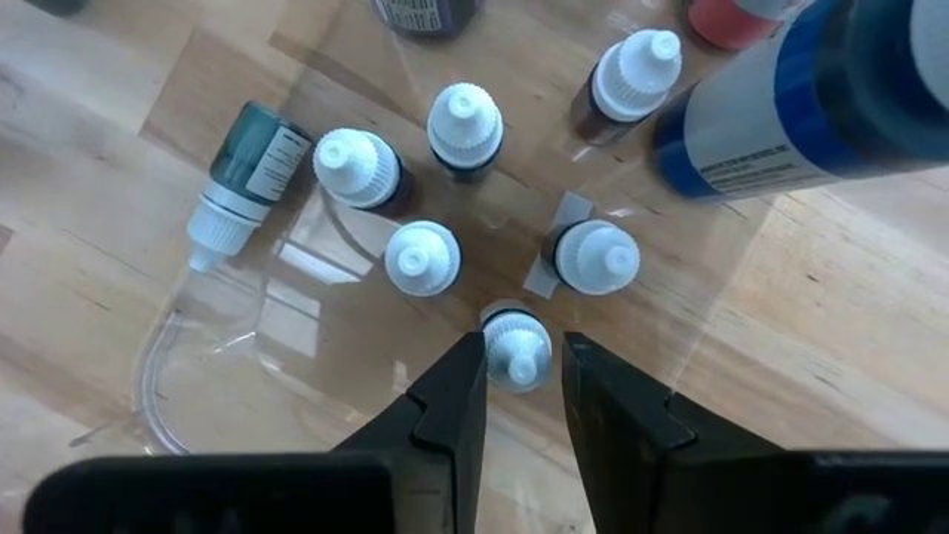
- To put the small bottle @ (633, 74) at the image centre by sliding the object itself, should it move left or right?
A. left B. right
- A
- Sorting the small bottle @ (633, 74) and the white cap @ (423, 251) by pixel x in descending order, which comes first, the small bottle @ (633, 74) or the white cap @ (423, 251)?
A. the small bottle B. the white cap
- A
